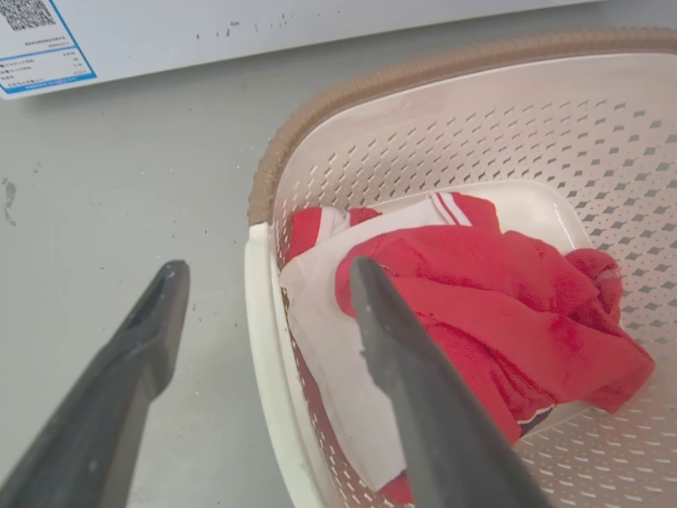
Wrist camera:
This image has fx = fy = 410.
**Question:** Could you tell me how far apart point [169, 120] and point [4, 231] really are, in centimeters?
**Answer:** roughly 17.7cm

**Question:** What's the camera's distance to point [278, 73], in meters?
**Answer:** roughly 0.387m

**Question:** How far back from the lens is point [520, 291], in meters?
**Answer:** roughly 0.276m

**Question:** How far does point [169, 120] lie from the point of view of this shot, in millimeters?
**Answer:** roughly 365mm

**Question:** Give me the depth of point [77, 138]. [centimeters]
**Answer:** roughly 34.9cm

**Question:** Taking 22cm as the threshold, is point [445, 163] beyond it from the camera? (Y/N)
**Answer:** Y

